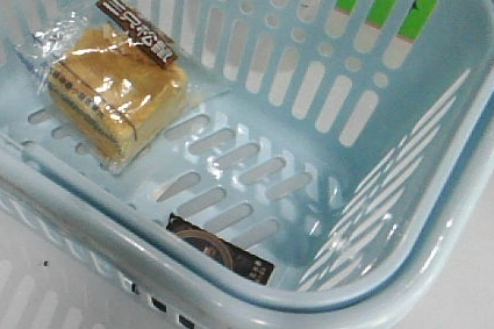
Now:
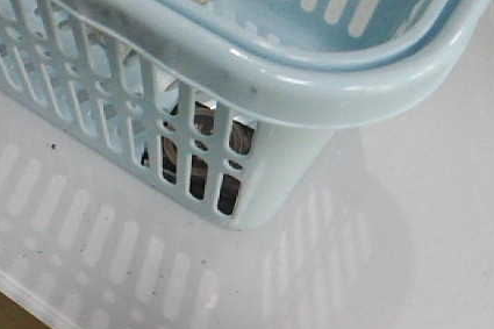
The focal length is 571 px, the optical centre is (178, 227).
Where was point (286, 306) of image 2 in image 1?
out of view
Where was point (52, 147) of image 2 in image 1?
[45, 264]
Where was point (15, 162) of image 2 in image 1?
[8, 280]
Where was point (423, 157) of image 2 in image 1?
hidden
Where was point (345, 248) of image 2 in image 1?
out of view
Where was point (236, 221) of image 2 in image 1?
out of view
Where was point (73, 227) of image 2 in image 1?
out of view
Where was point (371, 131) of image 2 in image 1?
hidden
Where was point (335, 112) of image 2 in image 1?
out of view
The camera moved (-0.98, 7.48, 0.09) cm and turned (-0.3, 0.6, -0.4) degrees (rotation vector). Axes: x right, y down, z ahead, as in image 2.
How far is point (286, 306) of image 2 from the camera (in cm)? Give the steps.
In image 1: out of view, so can't triangulate
Depth by eye ≈ 34.5 cm
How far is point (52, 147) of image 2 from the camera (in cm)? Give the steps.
In image 1: (45, 264)
Lens distortion: small
Without the rotation = (45, 264) rotated by (0.3, -0.6, 0.4) degrees = (38, 260)
Shift in y = 260 - 147 = 113 px
Pixels from centre = 260 - 227 = 33 px
Depth = (focal length · move down - pixels from centre · move ahead) / shift = (571 · 7.48 - 33 · 0.09) / 113 = (4271.08 - 2.97) / 113 = 4268.11 / 113 = 37.8 cm
